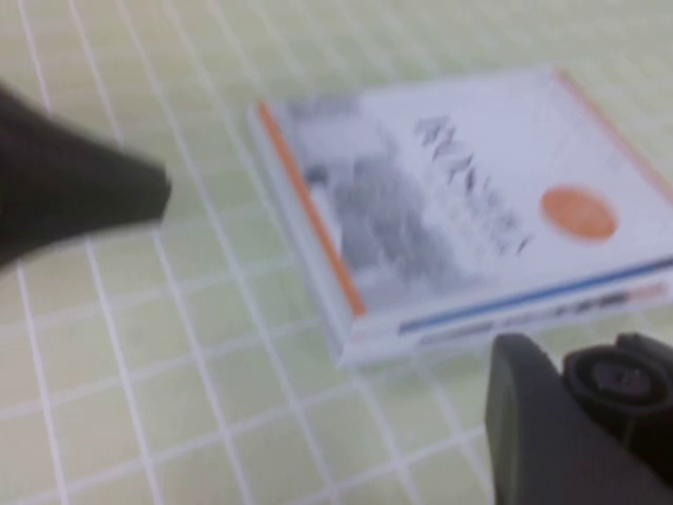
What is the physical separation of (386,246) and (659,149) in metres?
0.32

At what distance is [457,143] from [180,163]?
19.9 centimetres

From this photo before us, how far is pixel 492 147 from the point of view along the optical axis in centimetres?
46.0

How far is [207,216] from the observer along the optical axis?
42.5 cm

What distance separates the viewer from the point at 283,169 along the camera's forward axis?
414mm

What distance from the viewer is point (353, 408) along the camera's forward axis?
0.35 meters

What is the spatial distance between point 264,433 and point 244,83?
31.2 cm

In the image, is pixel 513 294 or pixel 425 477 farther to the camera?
pixel 513 294

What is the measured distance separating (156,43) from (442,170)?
0.927 ft

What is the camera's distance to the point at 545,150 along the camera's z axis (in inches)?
18.31

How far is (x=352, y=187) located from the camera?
0.41 metres

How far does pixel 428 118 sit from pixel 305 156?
107 millimetres

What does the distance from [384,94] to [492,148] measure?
0.301ft

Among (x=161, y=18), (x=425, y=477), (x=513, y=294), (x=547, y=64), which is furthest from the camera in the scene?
(x=547, y=64)

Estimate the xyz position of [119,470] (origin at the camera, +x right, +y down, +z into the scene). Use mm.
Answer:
(-101, 102, 310)

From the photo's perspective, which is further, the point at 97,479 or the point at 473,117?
the point at 473,117

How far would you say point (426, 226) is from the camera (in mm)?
397

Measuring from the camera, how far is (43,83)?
492 millimetres

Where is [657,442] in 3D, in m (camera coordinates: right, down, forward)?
(0.046, 0.026, 0.090)

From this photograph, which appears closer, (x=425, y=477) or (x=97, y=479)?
(x=97, y=479)

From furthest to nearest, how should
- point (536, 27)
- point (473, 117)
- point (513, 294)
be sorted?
point (536, 27), point (473, 117), point (513, 294)

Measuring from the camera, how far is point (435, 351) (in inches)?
15.04

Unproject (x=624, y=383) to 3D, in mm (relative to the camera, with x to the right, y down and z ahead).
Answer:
(46, 19, 100)
